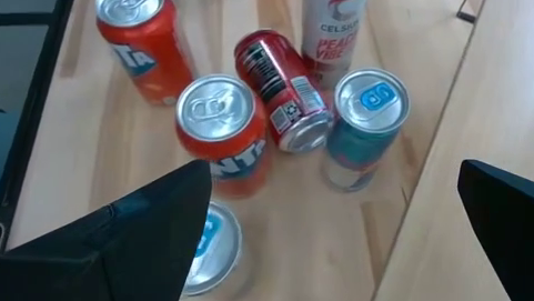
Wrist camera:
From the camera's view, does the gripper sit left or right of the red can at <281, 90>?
right
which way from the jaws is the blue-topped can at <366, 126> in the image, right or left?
right
